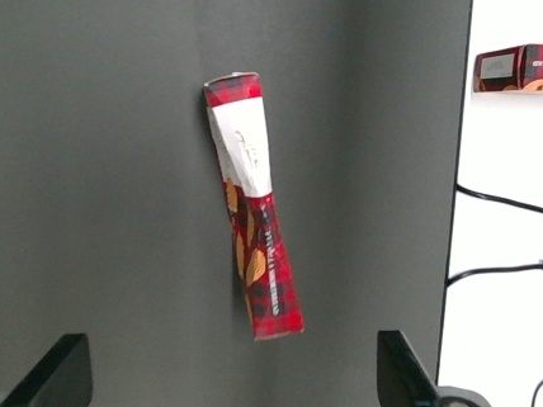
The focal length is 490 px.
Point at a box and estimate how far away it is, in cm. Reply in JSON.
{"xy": [253, 208], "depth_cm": 37.9}
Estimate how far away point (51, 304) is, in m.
0.477
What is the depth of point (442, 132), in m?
0.495
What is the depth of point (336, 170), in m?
0.490
